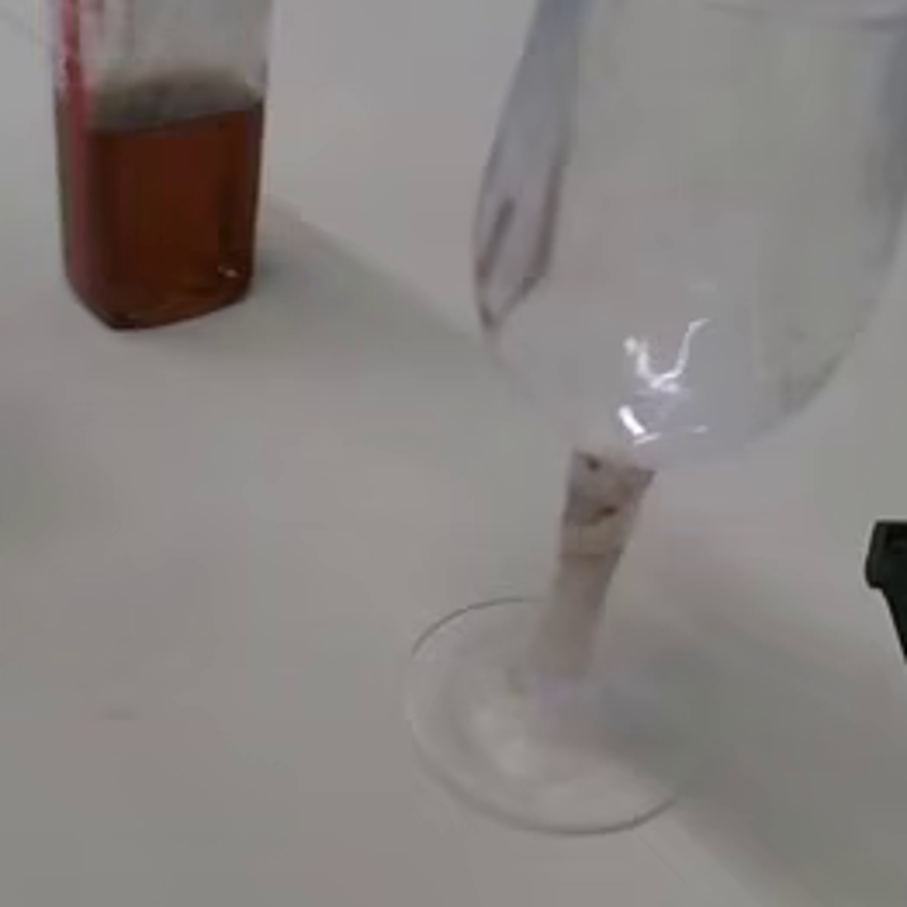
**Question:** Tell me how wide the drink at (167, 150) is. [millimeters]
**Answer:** 56 millimeters.

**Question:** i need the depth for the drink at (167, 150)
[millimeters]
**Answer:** 375 millimeters.

